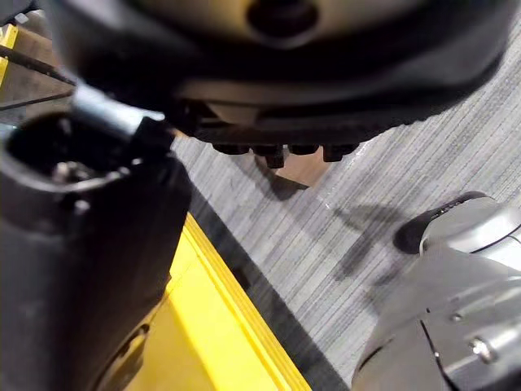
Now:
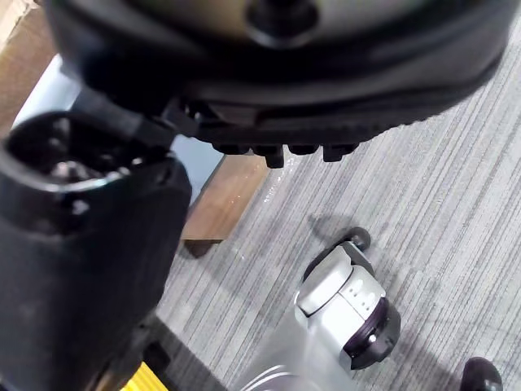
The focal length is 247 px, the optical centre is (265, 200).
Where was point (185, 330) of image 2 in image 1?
[265, 262]
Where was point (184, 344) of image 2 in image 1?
[263, 275]
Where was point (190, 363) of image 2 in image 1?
[267, 292]
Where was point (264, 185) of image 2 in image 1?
hidden
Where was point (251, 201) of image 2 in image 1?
hidden
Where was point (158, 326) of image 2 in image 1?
[241, 255]
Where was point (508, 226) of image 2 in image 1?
out of view
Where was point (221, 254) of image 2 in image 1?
[305, 200]
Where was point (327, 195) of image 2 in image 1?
[440, 150]
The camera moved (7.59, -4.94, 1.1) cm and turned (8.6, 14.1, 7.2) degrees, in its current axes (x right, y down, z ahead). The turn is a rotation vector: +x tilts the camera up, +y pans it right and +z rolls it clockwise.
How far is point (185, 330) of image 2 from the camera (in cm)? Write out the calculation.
Same point in image 1: (265, 262)
Lens distortion: small
Without the rotation = (265, 262) rotated by (-8.6, -14.1, -7.2) degrees = (212, 309)
Parallax in x = 212 - 185 = 27 px
Pixels from centre = 212 - 265 = -53 px
Depth = (focal length * move right - pixels from centre * move ahead) / parallax = (247 * 7.59 - (-53) * 1.1) / 27 = (1874.73 - (-58.3)) / 27 = 1933.03 / 27 = 71.6 cm
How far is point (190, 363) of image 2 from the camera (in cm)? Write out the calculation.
Same point in image 1: (267, 292)
Lens distortion: small
Without the rotation = (267, 292) rotated by (-8.6, -14.1, -7.2) degrees = (218, 343)
Parallax in x = 218 - 190 = 28 px
Pixels from centre = 218 - 265 = -47 px
Depth = (focal length * move right - pixels from centre * move ahead) / parallax = (247 * 7.59 - (-47) * 1.1) / 28 = (1874.73 - (-51.7)) / 28 = 1926.43 / 28 = 68.8 cm
